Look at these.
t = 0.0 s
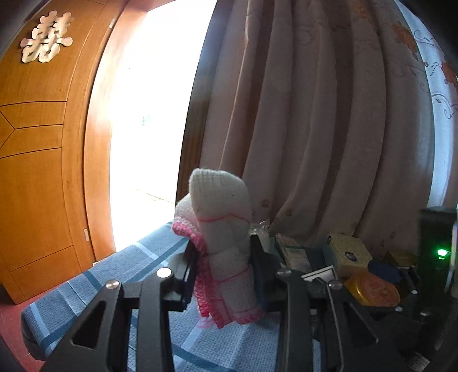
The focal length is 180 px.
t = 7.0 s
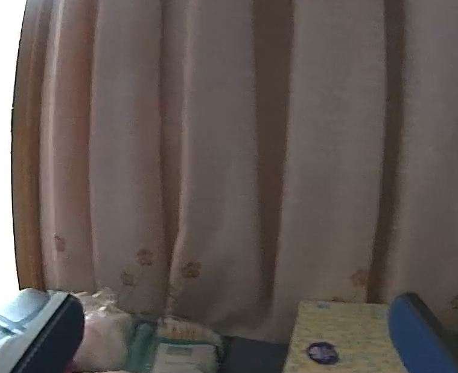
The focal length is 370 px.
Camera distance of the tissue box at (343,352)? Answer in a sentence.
The depth of the tissue box at (343,352) is 240 mm.

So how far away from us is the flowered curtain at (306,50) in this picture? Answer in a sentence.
Relative to the camera, the flowered curtain at (306,50) sits at a depth of 300 mm.

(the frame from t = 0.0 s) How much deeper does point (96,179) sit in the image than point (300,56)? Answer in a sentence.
The depth of point (96,179) exceeds that of point (300,56) by 641 mm.

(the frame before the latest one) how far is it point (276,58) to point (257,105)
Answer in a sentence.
The vector from point (276,58) to point (257,105) has a length of 112 mm.

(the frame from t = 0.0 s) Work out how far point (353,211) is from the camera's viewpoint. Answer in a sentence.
The depth of point (353,211) is 301 mm.

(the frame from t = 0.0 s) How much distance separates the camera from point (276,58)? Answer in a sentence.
The distance between the lens and point (276,58) is 251 mm.

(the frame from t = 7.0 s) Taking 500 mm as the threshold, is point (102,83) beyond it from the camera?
Nope.

